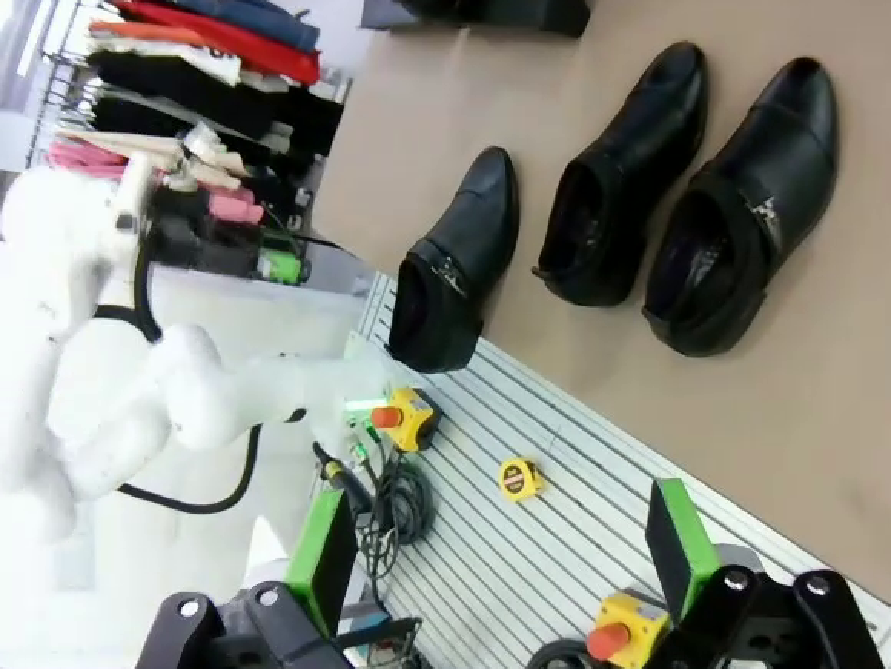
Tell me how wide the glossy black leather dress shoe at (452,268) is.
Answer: The span of the glossy black leather dress shoe at (452,268) from edge to edge is 0.103 m.
